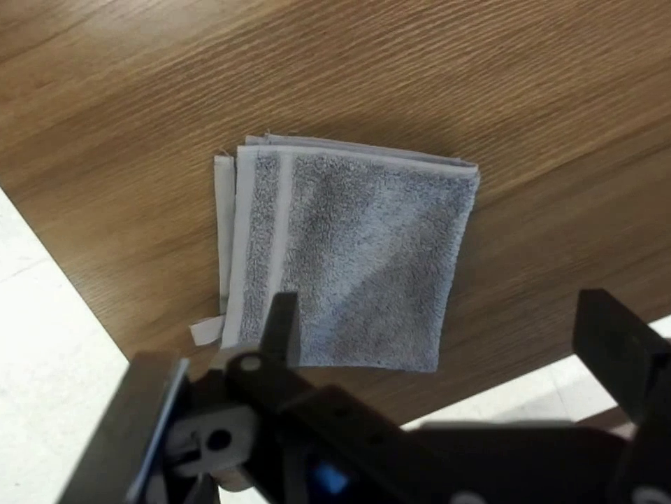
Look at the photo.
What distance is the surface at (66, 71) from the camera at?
13.7 in
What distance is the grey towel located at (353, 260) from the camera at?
15.4 in
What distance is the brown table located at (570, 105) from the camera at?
14.1 in
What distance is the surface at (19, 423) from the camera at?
50.3 in
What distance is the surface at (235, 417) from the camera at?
4.4 in
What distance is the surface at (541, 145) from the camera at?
14.5 in
